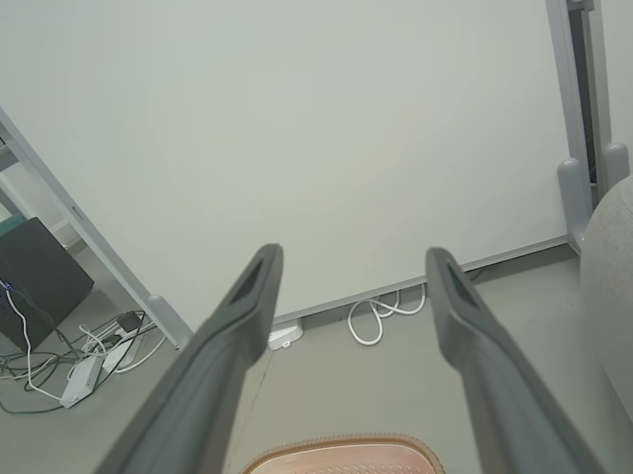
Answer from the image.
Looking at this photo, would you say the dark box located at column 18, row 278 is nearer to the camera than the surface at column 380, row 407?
no
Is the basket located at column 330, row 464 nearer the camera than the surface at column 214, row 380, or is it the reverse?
the surface at column 214, row 380
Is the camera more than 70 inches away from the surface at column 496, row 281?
no
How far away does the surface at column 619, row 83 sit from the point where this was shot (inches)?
about 20.7 inches
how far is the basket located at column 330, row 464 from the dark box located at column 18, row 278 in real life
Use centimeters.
about 173.9 centimeters
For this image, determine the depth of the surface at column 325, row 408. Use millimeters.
about 712 millimeters
